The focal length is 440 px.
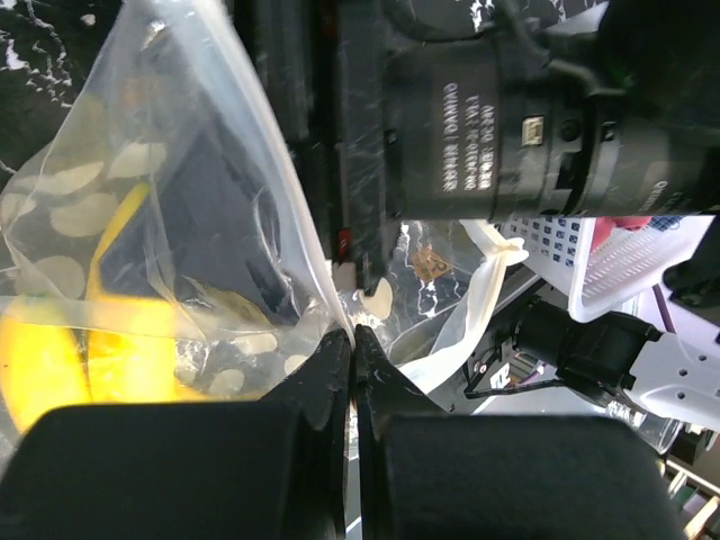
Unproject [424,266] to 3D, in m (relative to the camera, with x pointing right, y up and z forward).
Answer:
(0.055, 0.007, 0.387)

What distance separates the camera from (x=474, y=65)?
0.397 feet

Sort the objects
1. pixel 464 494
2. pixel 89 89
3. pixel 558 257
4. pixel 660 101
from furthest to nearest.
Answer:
1. pixel 558 257
2. pixel 89 89
3. pixel 660 101
4. pixel 464 494

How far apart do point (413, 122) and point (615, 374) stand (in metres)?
0.365

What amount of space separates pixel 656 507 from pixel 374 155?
100mm

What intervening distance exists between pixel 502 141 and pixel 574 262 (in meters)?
0.260

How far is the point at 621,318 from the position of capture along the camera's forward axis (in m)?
0.409

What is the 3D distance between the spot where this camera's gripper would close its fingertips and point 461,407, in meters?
0.381

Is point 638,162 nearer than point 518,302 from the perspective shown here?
Yes

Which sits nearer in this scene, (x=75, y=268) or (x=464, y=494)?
(x=464, y=494)

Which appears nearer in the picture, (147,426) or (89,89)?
(147,426)

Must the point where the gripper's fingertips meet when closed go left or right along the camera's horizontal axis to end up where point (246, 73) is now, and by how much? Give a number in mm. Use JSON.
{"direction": "left", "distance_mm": 27}

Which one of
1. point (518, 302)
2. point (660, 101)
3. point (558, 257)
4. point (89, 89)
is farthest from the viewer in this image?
point (518, 302)

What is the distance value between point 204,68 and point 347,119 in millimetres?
40

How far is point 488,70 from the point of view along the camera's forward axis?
0.395 ft

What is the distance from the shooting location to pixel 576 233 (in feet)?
1.108

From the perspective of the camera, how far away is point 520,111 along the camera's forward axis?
0.119 m

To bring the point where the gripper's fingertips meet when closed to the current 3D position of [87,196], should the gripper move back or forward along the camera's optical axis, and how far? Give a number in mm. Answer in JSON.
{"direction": "forward", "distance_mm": 68}

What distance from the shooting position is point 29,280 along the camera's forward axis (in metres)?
0.211

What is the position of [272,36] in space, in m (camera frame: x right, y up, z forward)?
(-0.021, 0.057, 0.104)

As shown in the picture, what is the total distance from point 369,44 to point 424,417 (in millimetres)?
101

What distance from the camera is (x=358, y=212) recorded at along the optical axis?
0.123 meters

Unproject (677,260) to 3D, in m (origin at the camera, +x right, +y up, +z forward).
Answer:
(0.362, 0.016, 0.496)

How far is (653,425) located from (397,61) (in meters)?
0.933

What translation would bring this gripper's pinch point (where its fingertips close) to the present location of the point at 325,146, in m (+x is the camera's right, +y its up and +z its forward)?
(-0.008, 0.054, -0.028)

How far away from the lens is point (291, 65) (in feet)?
0.348

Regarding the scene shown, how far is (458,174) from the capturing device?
12.6cm
